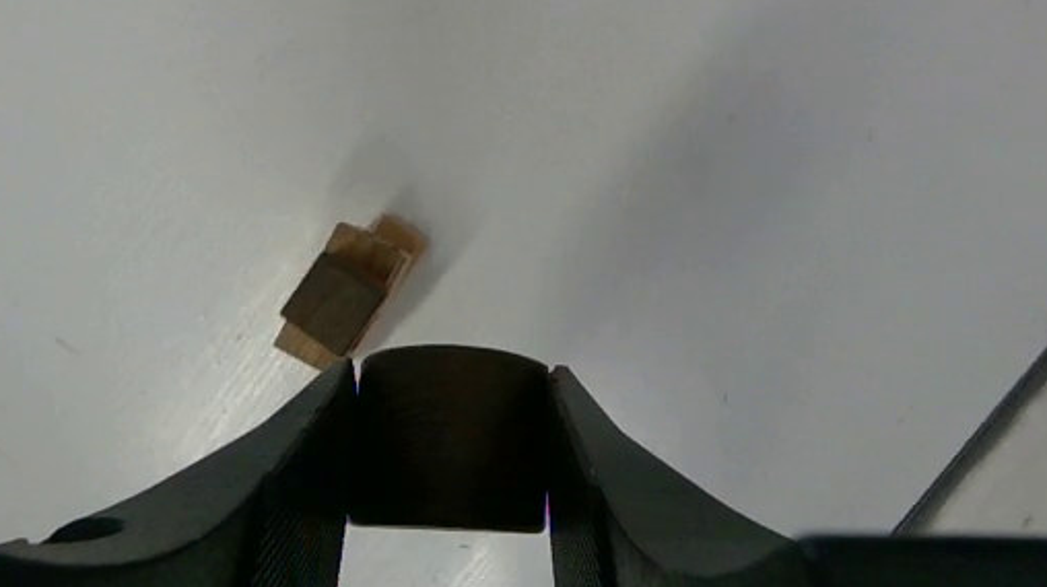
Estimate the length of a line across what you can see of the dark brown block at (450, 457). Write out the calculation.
Physical span ≈ 2.9 cm
Opposite edges: (446, 530), (457, 347)
Span in pixels = sqrt((457 - 446)^2 + (530 - 347)^2) = 183 px
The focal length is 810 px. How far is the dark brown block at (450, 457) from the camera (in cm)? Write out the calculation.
Distance = focal length * physical span / span in pixels = 810 * 2.9 / 183 = 12.8 cm
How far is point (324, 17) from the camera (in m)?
0.391
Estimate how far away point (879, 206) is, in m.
0.396
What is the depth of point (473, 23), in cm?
39.1
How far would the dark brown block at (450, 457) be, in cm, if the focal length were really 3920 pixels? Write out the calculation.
Distance = focal length * physical span / span in pixels = 3920 * 2.9 / 183 = 62.1 cm
